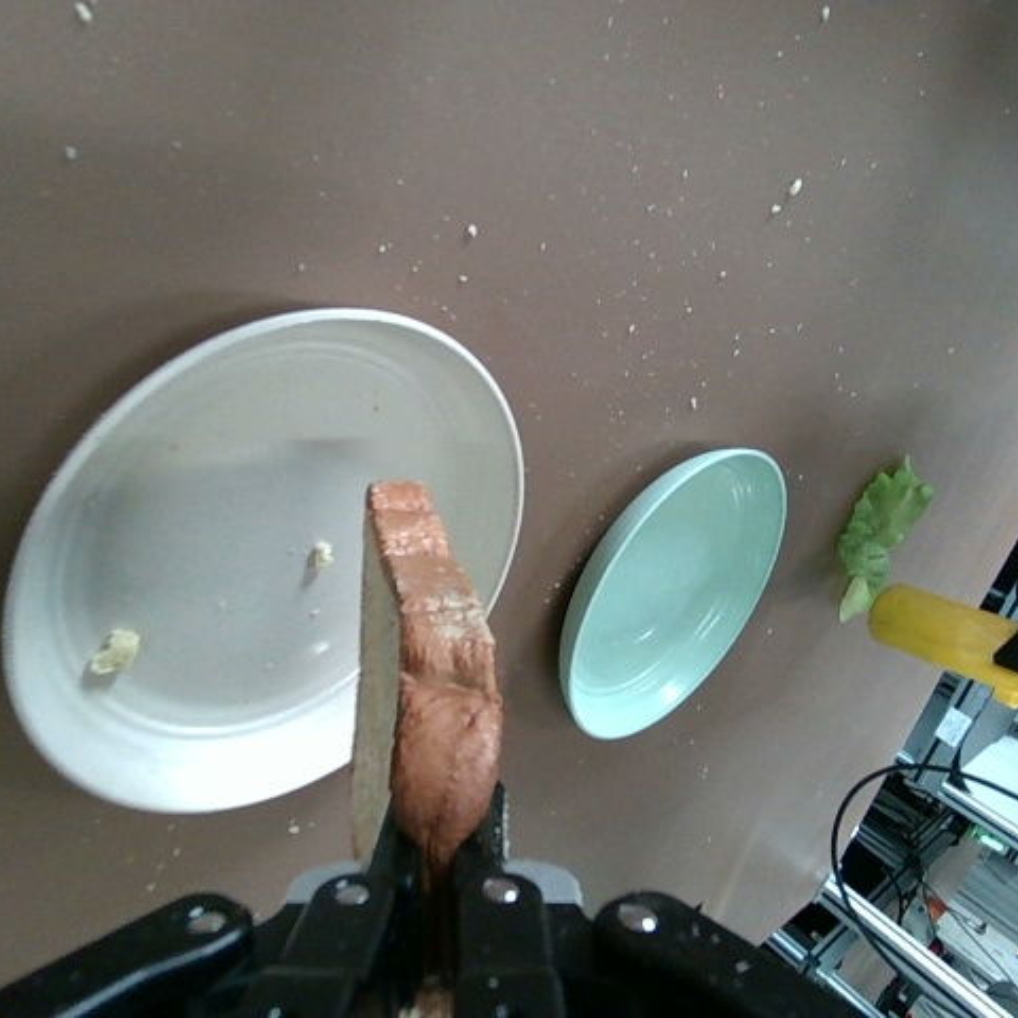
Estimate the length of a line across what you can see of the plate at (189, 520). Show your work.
Actual size ≈ 20.0 cm
Opposite edges: (58, 769), (453, 339)
Size in pixels = √((453 − 58)² + (769 − 339)²) = 584 px
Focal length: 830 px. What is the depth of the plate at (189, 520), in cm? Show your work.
Distance from the camera = focal length × actual size ÷ size in pixels = 830 × 20.0 ÷ 584 = 28.4 cm
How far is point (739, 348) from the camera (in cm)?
48.1
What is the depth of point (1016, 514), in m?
1.235
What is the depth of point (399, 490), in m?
0.211
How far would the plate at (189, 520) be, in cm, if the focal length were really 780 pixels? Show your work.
Distance from the camera = focal length × actual size ÷ size in pixels = 780 × 20.0 ÷ 584 = 26.7 cm
